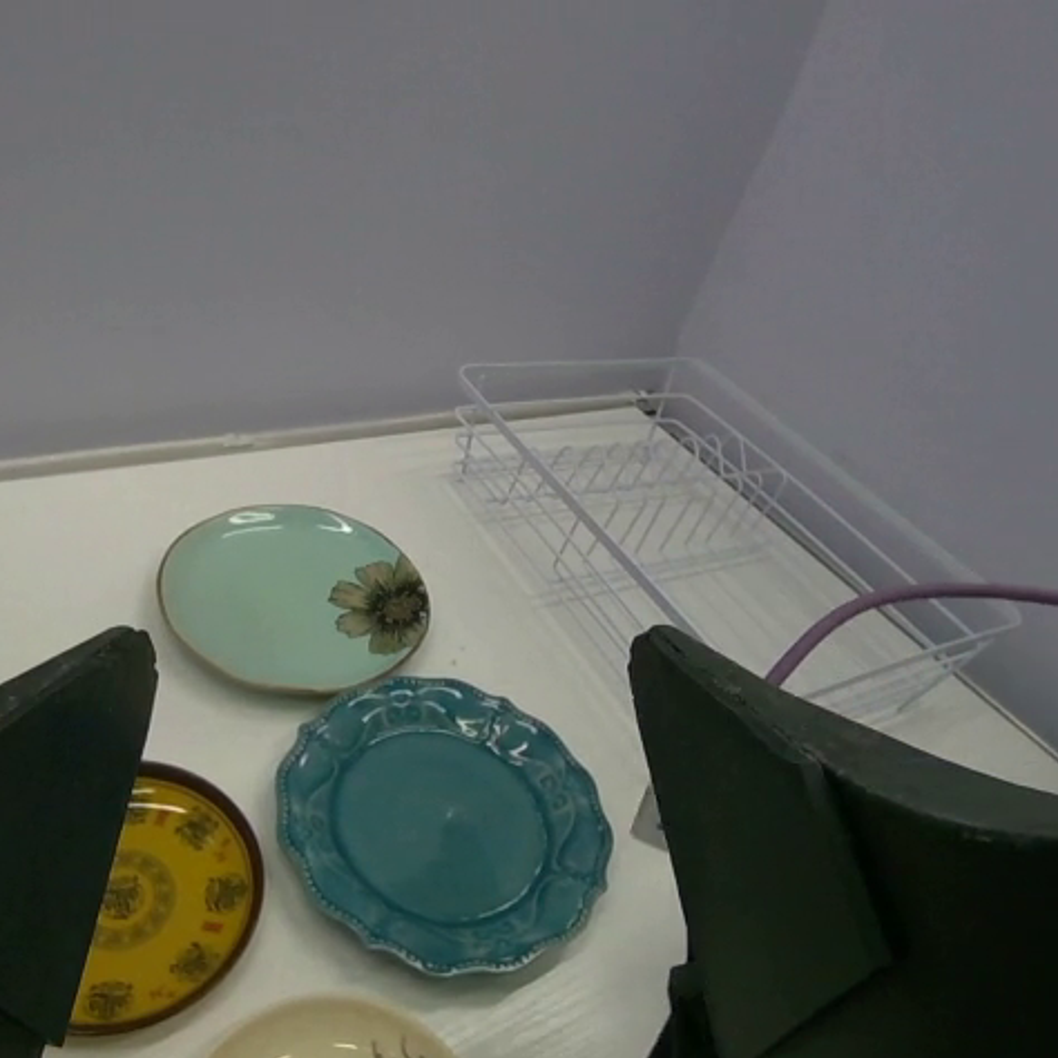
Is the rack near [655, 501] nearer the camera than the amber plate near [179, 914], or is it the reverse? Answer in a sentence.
Of the amber plate near [179, 914] and the rack near [655, 501], the one nearer the lens is the amber plate.
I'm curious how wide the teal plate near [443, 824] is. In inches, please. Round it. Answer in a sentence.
The span of the teal plate near [443, 824] from edge to edge is 8 in.
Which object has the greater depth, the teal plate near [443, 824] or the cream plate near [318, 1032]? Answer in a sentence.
When the teal plate near [443, 824] and the cream plate near [318, 1032] are compared by camera distance, the farther is the teal plate.
